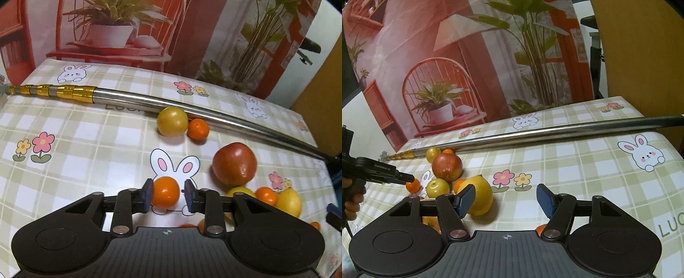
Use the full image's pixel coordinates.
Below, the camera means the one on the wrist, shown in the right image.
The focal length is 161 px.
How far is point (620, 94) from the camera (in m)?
0.39
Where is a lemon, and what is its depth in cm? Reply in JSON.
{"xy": [479, 195], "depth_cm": 21.7}
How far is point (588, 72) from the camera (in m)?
0.54
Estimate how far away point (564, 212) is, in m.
0.07
